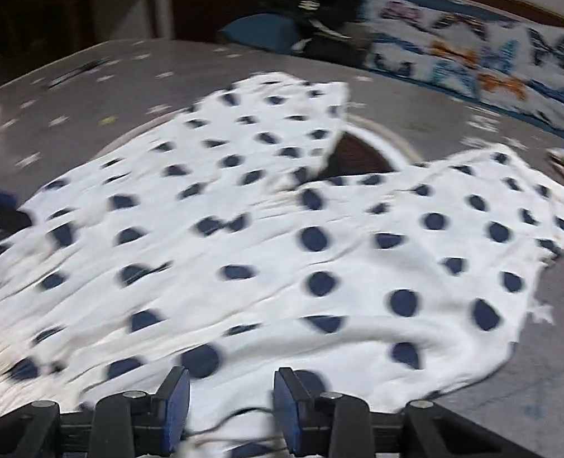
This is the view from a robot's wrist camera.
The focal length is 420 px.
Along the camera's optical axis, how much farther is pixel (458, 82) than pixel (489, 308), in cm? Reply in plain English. 129.9 cm.
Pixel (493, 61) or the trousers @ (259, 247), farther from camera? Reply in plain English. Pixel (493, 61) is deeper.
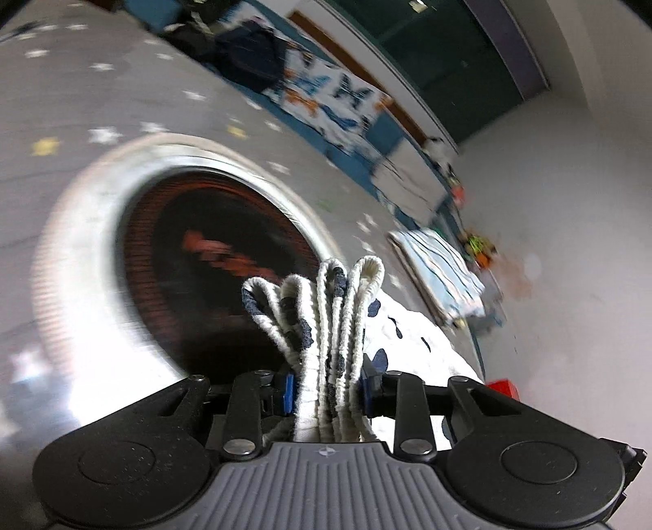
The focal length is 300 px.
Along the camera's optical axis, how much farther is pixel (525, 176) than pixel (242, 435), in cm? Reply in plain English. 194.1 cm.
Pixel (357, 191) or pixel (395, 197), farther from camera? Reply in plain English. Pixel (395, 197) is deeper.
